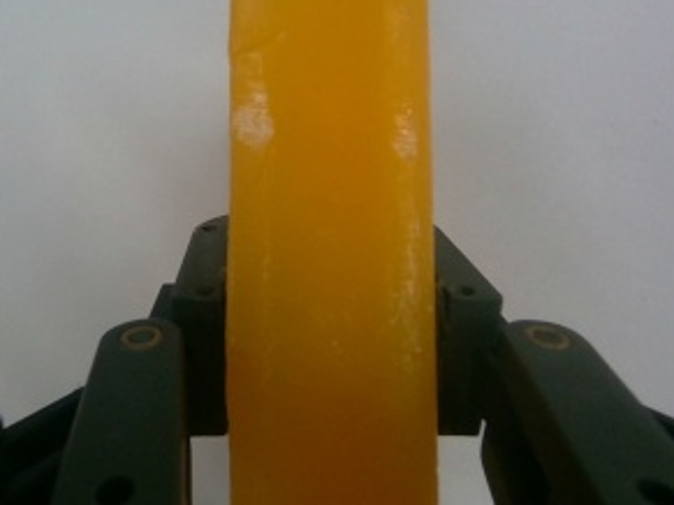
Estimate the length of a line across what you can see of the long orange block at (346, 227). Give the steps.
True size: about 3.0 cm
Edge pixels: (230, 227), (429, 227)
Apparent size = 429 - 230 = 199 px
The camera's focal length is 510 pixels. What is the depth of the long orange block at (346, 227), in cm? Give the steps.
Distance from the camera = focal length * true size / apparent size = 510 * 3.0 / 199 = 7.7 cm
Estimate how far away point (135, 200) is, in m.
0.165
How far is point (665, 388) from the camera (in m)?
0.149
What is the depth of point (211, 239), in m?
0.102
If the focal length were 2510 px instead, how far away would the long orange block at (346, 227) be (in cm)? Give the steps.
Distance from the camera = focal length * true size / apparent size = 2510 * 3.0 / 199 = 37.8 cm
